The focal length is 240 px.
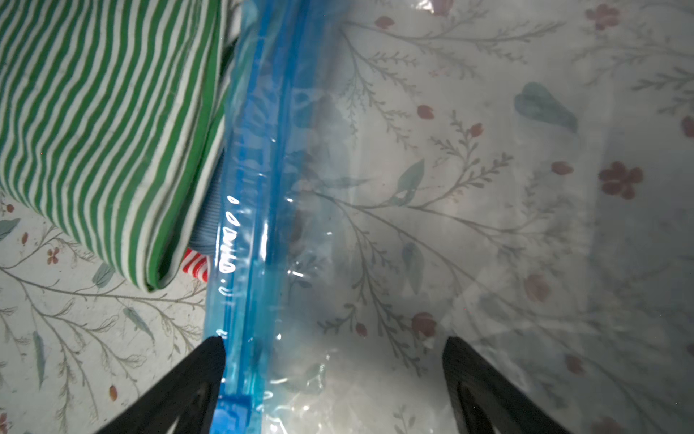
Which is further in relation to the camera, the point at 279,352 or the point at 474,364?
the point at 279,352

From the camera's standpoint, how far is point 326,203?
0.448 ft

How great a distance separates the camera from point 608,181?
11.3 centimetres

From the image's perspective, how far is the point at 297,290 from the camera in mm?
131

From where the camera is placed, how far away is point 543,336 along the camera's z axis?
0.107 metres

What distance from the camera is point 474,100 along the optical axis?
0.432ft

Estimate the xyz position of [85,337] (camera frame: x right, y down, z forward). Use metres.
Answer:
(-0.156, 0.071, 0.150)

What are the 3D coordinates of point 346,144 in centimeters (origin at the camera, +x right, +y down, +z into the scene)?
(0.6, -3.7, 14.1)

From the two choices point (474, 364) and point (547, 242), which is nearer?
point (474, 364)

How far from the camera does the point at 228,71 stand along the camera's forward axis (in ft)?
0.357

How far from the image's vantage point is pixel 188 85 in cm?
10.5

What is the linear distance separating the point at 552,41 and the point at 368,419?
0.203 meters

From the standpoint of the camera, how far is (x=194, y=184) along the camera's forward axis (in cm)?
10.3

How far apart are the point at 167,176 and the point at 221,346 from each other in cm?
6.7

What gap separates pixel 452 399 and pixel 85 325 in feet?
0.687

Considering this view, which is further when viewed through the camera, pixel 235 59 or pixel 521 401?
pixel 235 59

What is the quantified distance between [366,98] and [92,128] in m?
0.141
